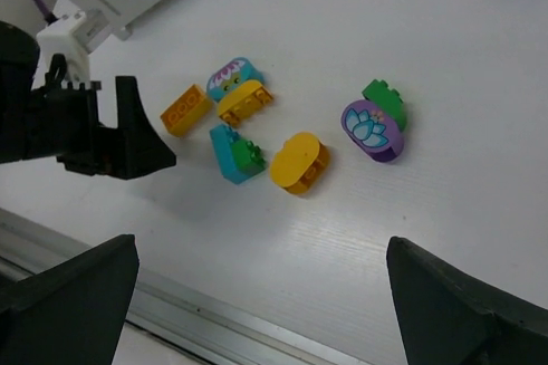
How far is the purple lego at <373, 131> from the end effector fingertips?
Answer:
About 291 mm
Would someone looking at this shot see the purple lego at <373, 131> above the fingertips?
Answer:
Yes
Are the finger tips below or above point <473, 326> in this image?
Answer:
Above
